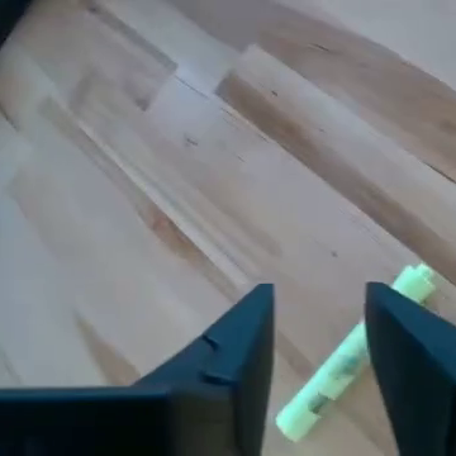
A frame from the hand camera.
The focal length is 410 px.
1. Euclidean distance, fingertips → the green marker? Tell me briefly.
The green marker is 14.5 centimetres away.
